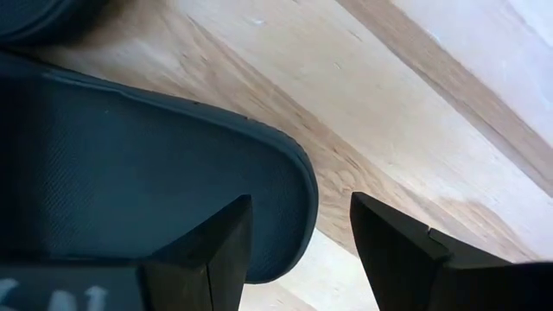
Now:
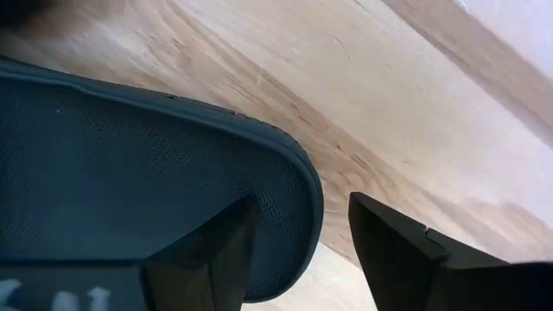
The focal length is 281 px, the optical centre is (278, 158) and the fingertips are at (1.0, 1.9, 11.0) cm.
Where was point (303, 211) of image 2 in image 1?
[301, 203]
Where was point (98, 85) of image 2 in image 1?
[138, 92]
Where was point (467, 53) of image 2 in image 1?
[439, 77]
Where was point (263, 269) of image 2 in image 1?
[264, 255]
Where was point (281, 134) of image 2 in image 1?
[285, 137]
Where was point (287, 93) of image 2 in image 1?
[294, 105]
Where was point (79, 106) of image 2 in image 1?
[122, 108]
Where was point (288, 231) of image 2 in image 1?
[287, 220]
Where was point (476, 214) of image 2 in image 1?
[446, 208]
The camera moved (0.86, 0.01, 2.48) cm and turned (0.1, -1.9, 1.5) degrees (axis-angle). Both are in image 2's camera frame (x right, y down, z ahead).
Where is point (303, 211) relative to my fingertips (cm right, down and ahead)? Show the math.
In image 1: (301, 203)
Lens distortion: small
With the camera's turn undone = (301, 203) rotated by (-0.1, 1.9, -1.5) degrees = (312, 203)
Shift in x = 312 - 303 = 9 px, too small to triangulate
Depth ≈ 11.3 cm
Right of the camera = (x - centre x) * depth / focal length = (303 - 278) * 11.3 / 281 = 1.0 cm
Down from the camera = (y - centre y) * depth / focal length = (211 - 158) * 11.3 / 281 = 2.1 cm
Offset = (right, down, depth) - fingertips = (1.0, 2.1, 11.3) - (1.0, 1.9, 11.0) = (0.0, 0.2, 0.3) cm
Between the fingers? yes
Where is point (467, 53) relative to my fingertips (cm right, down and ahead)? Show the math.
In image 1: (439, 77)
Lens distortion: small
With the camera's turn undone = (439, 77) rotated by (-0.1, 1.9, -1.5) degrees = (449, 72)
Shift in y = 72 - 53 = 19 px
Pixels from centre = 72 - 158 = -86 px
Depth = (focal length * move down - pixels from centre * move ahead) / shift = (281 * 0.01 - (-86) * 2.48) / 19 = (2.81 - (-213.28)) / 19 = 216.09 / 19 = 11.4 cm
Right of the camera = (x - centre x) * depth / focal length = (467 - 278) * 11.4 / 281 = 7.7 cm
Down from the camera = (y - centre y) * depth / focal length = (53 - 158) * 11.4 / 281 = -4.3 cm
Offset = (right, down, depth) - fingertips = (7.7, -4.3, 11.4) - (1.0, 1.9, 11.0) = (6.7, -6.2, 0.4) cm
Between the fingers? no
